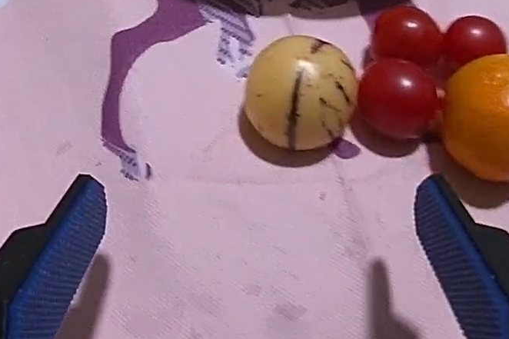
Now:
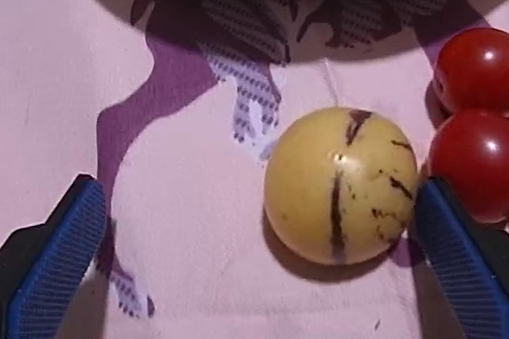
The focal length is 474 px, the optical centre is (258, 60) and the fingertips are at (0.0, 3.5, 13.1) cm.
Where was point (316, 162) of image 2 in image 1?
[284, 61]
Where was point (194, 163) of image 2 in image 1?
[186, 74]
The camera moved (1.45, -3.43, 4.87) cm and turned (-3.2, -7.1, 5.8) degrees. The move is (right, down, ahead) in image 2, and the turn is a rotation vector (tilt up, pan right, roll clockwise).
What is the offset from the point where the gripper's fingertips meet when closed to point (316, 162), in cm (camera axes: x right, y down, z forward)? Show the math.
Match in image 1: (284, 61)
Lens distortion: small
Corrected for the turn = (284, 61) rotated by (3.2, 7.1, -5.8) degrees = (342, 29)
Disparity in y = 29 - 162 = -133 px
Pixels from centre = 29 - 60 = -31 px
Depth = (focal length * move down - pixels from centre * move ahead) / disparity = (474 * (-3.43) - (-31) * 4.87) / (-133) = (-1625.82 - (-150.97)) / (-133) = -1474.85 / (-133) = 11.1 cm
Right of the camera = (x - centre x) * depth / focal length = (316 - 258) * 11.1 / 474 = 1.4 cm
Down from the camera = (y - centre y) * depth / focal length = (162 - 60) * 11.1 / 474 = 2.4 cm
From the fingertips = (right, down, depth) - fingertips = (1.4, 2.4, 11.1) - (0.0, 3.5, 13.1) = (1.4, -1.1, -2.0) cm
Between the fingers? maybe
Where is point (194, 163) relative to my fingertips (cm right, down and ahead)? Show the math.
Match in image 1: (186, 74)
Lens distortion: small
Corrected for the turn = (186, 74) rotated by (3.2, 7.1, -5.8) degrees = (246, 52)
Disparity in y = 52 - 163 = -111 px
Pixels from centre = 52 - 60 = -8 px
Depth = (focal length * move down - pixels from centre * move ahead) / disparity = (474 * (-3.43) - (-8) * 4.87) / (-111) = (-1625.82 - (-38.96)) / (-111) = -1586.86 / (-111) = 14.3 cm
Right of the camera = (x - centre x) * depth / focal length = (194 - 258) * 14.3 / 474 = -1.9 cm
Down from the camera = (y - centre y) * depth / focal length = (163 - 60) * 14.3 / 474 = 3.1 cm
From the fingertips = (right, down, depth) - fingertips = (-1.9, 3.1, 14.3) - (0.0, 3.5, 13.1) = (-1.9, -0.4, 1.2) cm
Between the fingers? maybe
